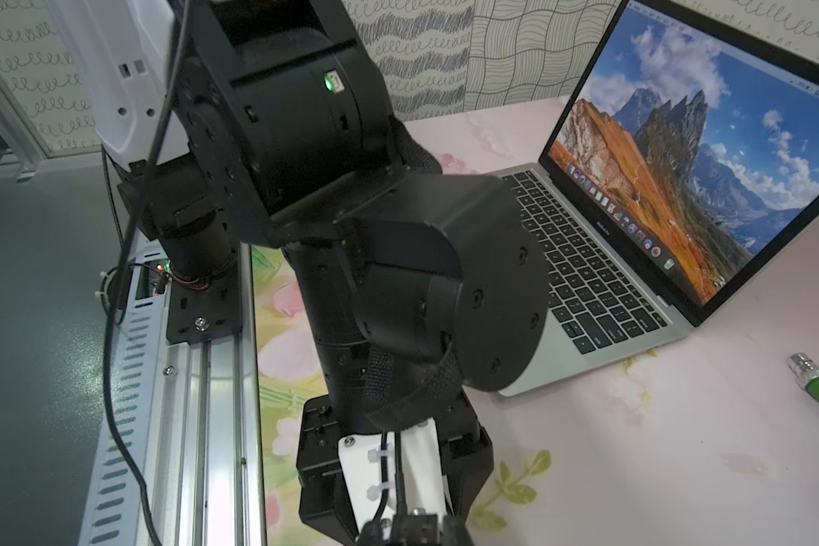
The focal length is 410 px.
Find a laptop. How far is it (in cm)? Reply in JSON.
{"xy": [709, 141], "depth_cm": 38.5}
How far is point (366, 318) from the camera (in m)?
0.160
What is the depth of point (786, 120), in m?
0.333
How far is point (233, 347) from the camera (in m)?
0.404
